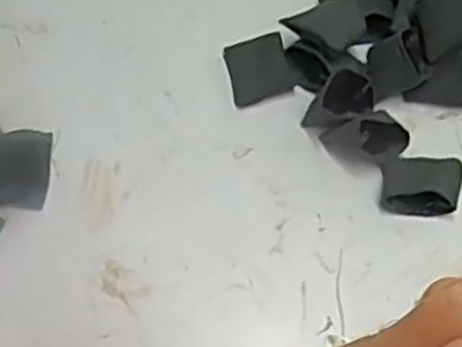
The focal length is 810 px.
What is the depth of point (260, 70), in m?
0.470
